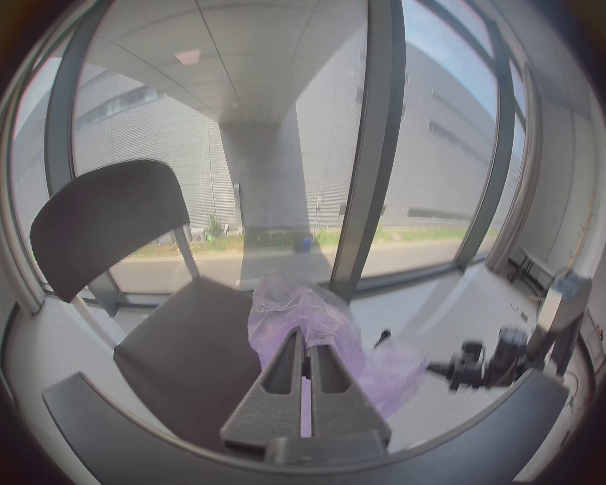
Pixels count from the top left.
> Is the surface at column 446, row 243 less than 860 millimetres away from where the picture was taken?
No.
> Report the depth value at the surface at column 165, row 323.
~31.5 centimetres.
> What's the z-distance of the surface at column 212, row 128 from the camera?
~55.0 centimetres.
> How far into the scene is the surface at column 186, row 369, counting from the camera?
~23.6 centimetres.
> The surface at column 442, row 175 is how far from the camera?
~76.7 centimetres.
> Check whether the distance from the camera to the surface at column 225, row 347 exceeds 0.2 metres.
Yes.
